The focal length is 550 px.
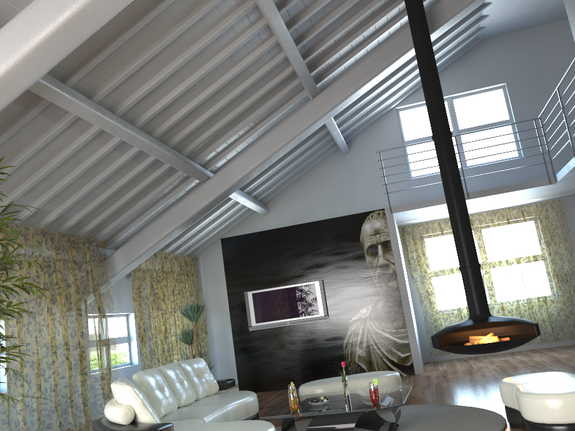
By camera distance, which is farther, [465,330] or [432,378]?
[432,378]

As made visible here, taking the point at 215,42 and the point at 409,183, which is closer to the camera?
the point at 215,42

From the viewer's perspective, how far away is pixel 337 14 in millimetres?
6761

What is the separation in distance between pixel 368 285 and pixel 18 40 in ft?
21.0

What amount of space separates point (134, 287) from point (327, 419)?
1347 cm

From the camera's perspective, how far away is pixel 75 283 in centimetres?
1508

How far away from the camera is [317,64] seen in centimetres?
764

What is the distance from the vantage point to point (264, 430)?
144 inches

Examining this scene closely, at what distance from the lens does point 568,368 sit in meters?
7.01

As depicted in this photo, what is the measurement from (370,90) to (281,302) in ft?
12.9

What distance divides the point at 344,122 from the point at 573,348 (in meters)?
5.34

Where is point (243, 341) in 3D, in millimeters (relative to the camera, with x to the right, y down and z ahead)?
(-731, 2086, 9191)

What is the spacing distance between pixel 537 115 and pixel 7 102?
9138 millimetres

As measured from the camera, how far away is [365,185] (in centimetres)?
1079

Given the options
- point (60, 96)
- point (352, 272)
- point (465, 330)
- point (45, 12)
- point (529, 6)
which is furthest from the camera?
point (529, 6)

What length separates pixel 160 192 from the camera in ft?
26.1

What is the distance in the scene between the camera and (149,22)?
506 centimetres

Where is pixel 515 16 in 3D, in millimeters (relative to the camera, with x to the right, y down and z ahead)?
(4074, -3562, 9970)

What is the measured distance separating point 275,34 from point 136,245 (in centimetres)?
383

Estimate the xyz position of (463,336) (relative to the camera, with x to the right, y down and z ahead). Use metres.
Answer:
(2.15, 1.48, 6.84)

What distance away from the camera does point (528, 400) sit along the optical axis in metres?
3.78

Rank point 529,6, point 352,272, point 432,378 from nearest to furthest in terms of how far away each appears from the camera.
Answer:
point 432,378
point 352,272
point 529,6

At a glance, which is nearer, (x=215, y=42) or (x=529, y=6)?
(x=215, y=42)
